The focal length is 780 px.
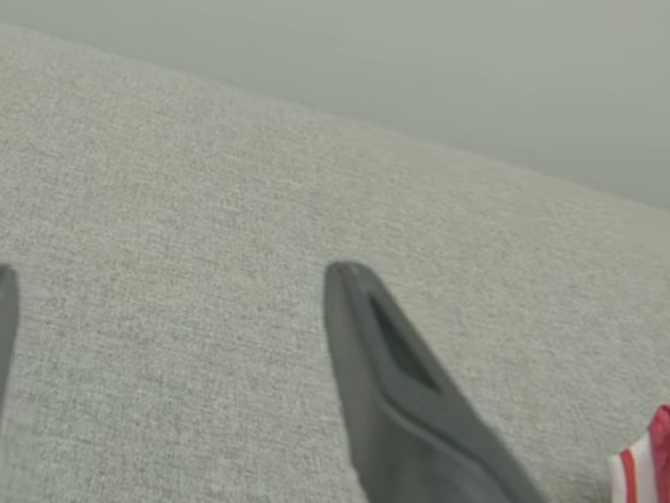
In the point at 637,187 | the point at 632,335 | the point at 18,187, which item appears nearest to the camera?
the point at 18,187

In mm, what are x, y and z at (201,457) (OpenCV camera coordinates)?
(-41, 64, 241)

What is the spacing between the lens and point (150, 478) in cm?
22.9

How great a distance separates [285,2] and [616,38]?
280 mm

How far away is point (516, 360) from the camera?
1.120 feet

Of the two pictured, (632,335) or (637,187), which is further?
(637,187)

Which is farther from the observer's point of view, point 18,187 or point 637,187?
point 637,187

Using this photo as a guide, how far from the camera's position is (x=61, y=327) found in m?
0.26

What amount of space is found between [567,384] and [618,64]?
18.69 inches

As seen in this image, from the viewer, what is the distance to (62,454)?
22.1cm

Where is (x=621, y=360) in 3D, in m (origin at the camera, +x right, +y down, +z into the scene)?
(0.119, 0.047, 0.373)

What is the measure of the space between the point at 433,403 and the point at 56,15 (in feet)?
2.23

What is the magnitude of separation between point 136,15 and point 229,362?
49.3 centimetres

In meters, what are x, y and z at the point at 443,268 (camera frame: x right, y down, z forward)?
(0.047, 0.007, 0.378)

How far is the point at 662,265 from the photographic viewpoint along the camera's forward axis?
471 millimetres

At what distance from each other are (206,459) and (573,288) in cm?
22.8

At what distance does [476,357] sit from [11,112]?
0.23 meters

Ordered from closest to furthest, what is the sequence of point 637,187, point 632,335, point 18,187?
point 18,187
point 632,335
point 637,187

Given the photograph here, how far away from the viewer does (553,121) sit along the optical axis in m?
0.77

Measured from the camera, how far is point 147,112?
15.60 inches

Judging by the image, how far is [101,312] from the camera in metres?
0.27

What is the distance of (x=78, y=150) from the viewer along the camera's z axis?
33.9 cm
